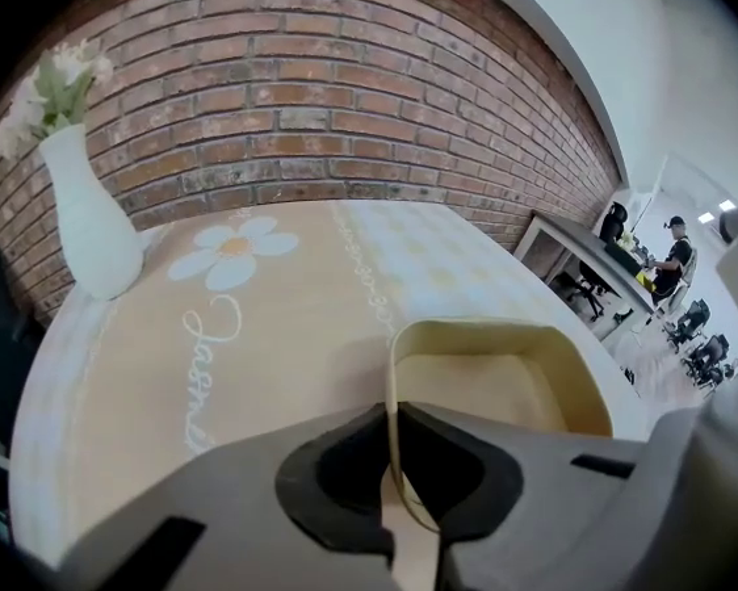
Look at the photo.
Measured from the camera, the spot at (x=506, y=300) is 8.7in away.
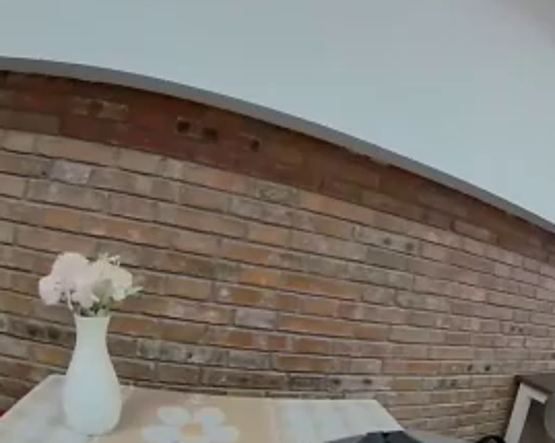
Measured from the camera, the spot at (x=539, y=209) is 34.9in away.
